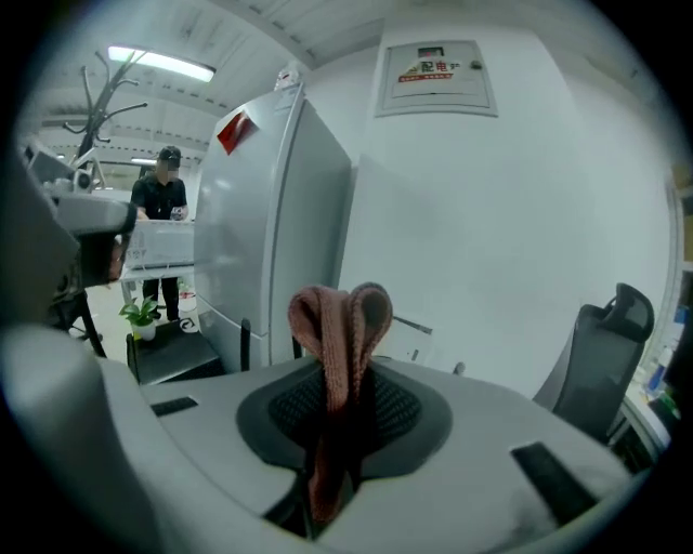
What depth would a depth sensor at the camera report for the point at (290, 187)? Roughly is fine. Approx. 45 cm
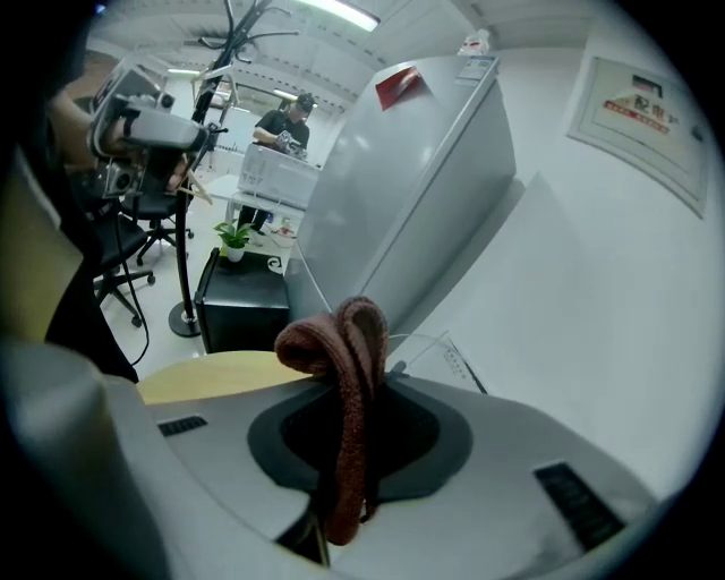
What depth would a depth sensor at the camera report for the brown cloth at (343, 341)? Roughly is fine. Approx. 9 cm
